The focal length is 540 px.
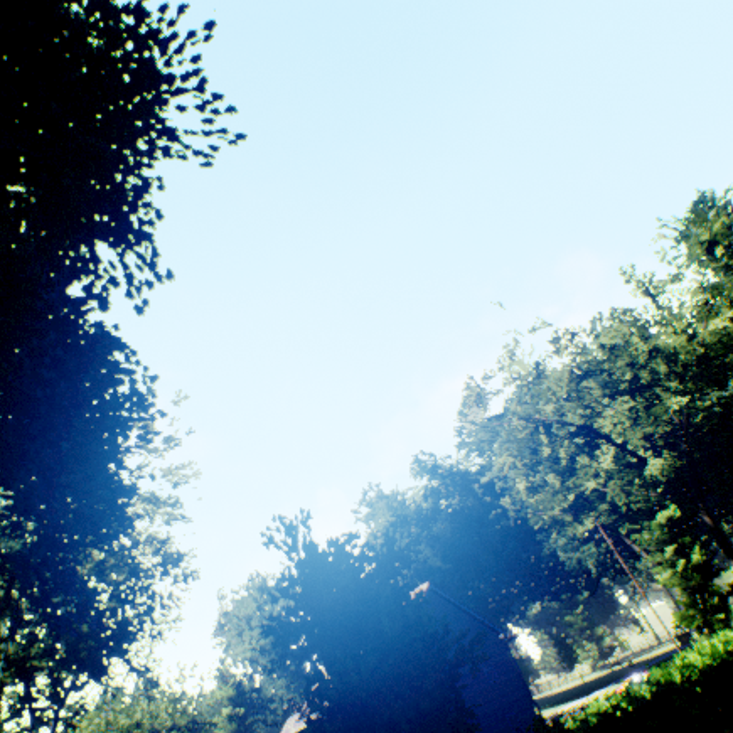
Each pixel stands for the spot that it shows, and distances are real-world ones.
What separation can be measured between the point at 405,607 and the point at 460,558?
225 ft

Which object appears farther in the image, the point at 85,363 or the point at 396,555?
the point at 85,363

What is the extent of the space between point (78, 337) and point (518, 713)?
34.0 meters

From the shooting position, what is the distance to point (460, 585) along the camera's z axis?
73163mm

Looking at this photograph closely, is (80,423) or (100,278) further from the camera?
(80,423)

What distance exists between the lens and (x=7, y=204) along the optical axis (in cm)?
1106

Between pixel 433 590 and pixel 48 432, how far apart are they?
28.9 meters

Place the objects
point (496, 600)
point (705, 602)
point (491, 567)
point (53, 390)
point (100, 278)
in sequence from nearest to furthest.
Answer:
point (100, 278), point (53, 390), point (705, 602), point (496, 600), point (491, 567)

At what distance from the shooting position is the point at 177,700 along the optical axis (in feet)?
221

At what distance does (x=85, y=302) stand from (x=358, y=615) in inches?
377

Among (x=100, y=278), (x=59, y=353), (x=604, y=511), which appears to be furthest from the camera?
(x=604, y=511)

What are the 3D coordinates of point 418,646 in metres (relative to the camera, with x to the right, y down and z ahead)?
(0.98, 5.33, 9.74)

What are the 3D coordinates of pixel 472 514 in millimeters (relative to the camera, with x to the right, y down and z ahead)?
(14432, 20764, 73730)

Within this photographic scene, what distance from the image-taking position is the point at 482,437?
251 feet

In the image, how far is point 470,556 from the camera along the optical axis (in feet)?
241

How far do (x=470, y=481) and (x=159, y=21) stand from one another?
7129cm

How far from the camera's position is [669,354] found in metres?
30.9

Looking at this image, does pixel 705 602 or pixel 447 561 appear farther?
pixel 447 561

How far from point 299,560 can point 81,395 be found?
6658 mm

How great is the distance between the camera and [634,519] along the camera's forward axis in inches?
1299

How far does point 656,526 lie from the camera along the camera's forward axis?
52.5 meters

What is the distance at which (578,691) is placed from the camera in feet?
226

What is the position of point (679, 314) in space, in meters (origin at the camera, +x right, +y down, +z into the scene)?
(15.81, -2.39, 29.56)
